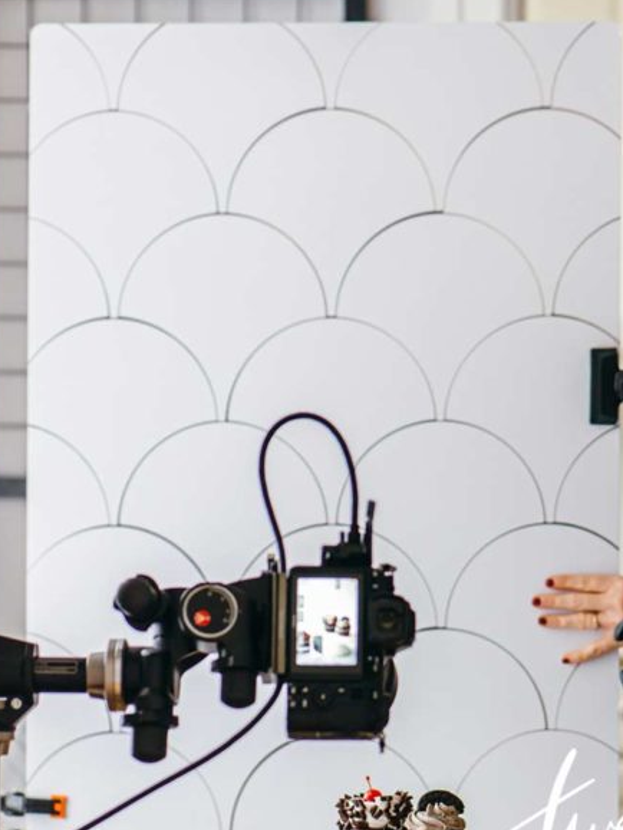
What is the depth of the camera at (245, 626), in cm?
270.4
